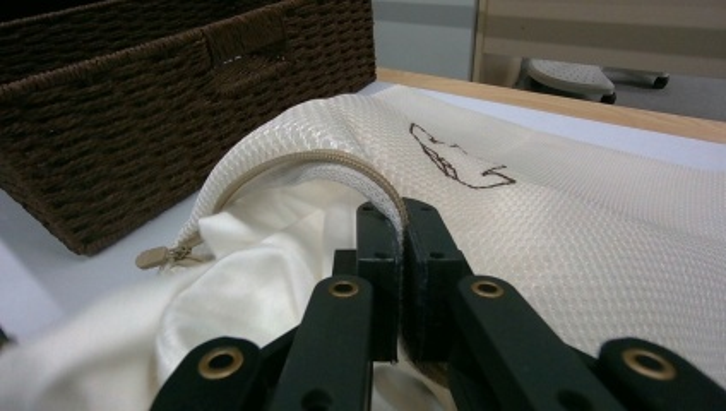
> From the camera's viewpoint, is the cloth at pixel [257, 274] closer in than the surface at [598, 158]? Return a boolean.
true
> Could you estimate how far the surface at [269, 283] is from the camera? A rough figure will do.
~14cm
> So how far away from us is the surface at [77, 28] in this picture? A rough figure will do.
~43cm
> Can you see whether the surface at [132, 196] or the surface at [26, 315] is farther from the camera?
the surface at [132, 196]
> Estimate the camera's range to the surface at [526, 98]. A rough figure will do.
~41cm
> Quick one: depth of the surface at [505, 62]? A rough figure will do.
~149cm
